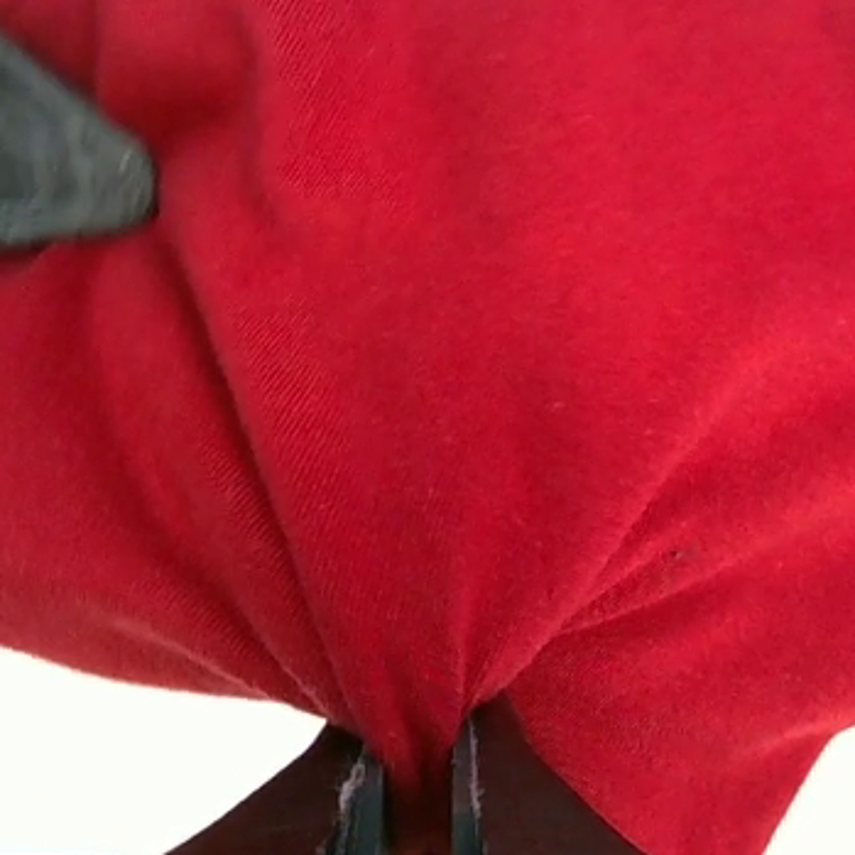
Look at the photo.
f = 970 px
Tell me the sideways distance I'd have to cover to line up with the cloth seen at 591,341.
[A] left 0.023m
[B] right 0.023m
[B] right 0.023m
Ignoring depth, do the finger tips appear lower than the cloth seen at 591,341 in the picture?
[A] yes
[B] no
[A] yes
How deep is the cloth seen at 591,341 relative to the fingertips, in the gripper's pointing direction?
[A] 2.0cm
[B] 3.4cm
[B] 3.4cm
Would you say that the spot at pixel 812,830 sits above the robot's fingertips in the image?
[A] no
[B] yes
[A] no
